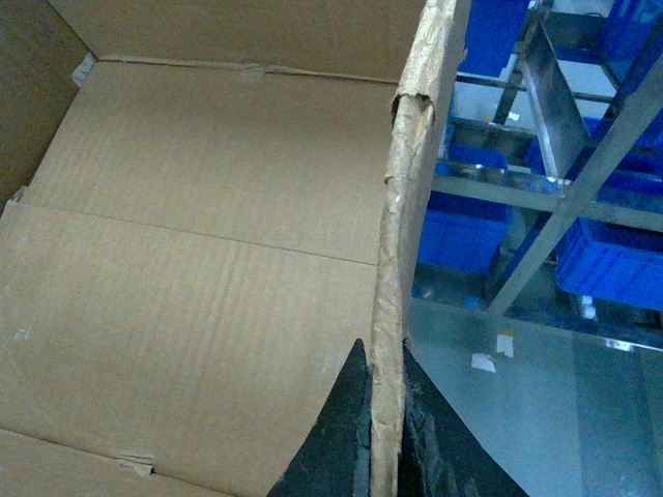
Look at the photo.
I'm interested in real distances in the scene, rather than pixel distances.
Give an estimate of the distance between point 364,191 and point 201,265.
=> Roughly 4.8 inches.
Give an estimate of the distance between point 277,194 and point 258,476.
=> Roughly 7.1 inches.
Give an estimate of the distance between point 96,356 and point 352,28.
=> Roughly 10.8 inches.
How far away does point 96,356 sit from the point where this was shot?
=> 10.6 inches from the camera.
